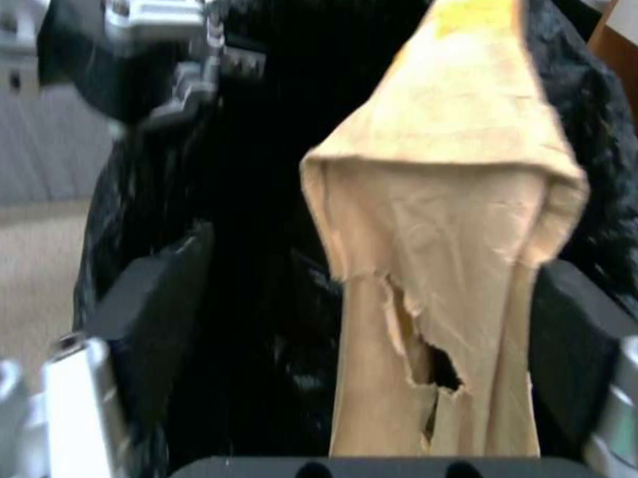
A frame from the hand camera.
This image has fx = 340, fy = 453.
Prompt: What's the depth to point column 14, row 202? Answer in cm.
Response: ~57.7 cm.

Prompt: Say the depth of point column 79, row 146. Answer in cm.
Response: ~55.5 cm.

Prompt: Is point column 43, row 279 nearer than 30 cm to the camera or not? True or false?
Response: False.

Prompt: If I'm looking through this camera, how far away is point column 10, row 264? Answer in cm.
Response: ~57.8 cm.

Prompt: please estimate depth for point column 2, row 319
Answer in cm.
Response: ~54.1 cm.

